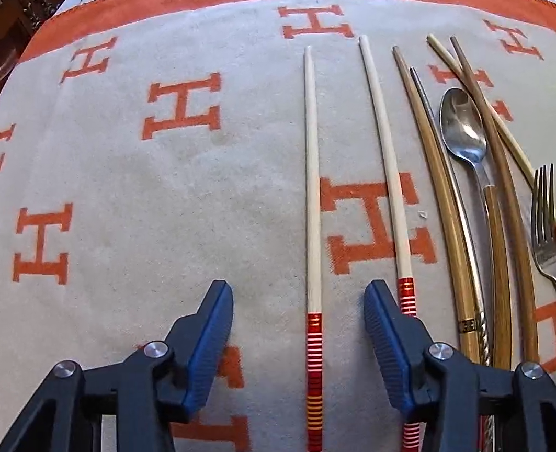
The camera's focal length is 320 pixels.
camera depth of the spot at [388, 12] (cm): 19.1
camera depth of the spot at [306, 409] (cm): 11.1
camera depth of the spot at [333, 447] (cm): 10.4
